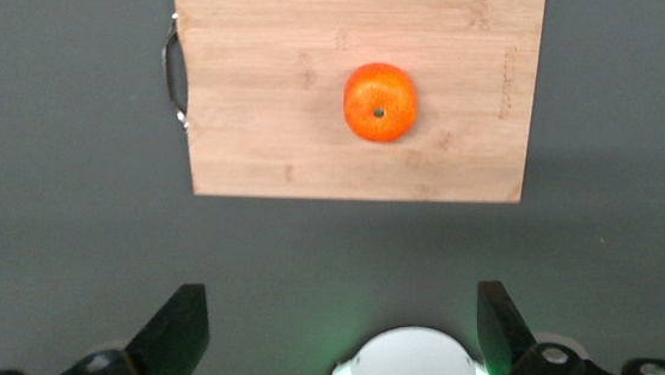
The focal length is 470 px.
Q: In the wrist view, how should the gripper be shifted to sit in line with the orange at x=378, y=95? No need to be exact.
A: 1 centimetre right; 8 centimetres up.
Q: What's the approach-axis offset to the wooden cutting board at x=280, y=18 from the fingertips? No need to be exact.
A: 27 centimetres.
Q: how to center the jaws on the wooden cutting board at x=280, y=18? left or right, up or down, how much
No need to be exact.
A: 7 centimetres left; 15 centimetres up.
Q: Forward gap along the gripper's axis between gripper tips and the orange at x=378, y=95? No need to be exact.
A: 23 centimetres.
